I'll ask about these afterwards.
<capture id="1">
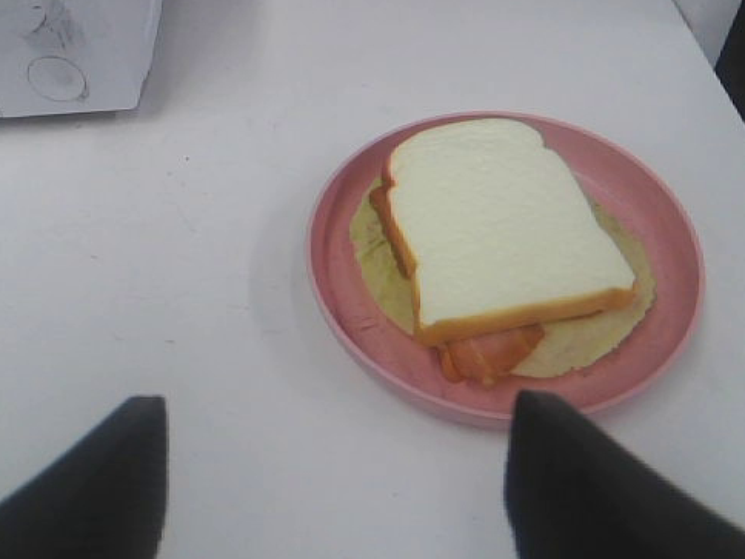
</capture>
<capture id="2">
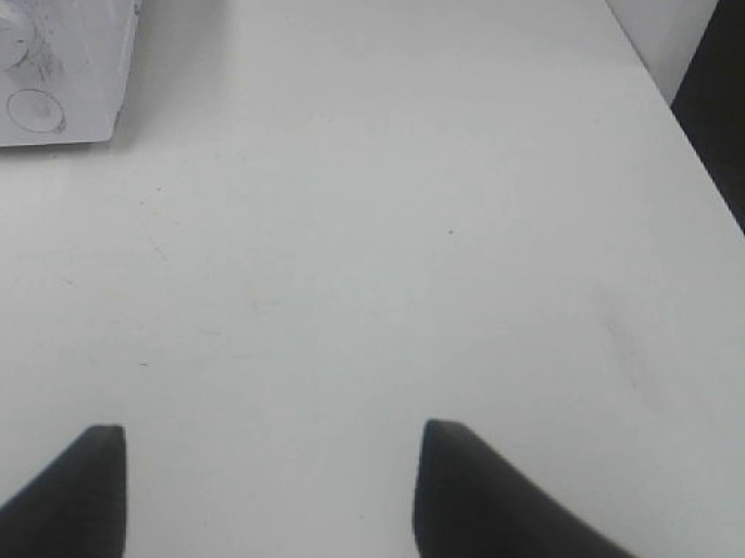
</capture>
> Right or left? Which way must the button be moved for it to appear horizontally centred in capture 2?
right
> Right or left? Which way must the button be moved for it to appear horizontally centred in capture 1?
right
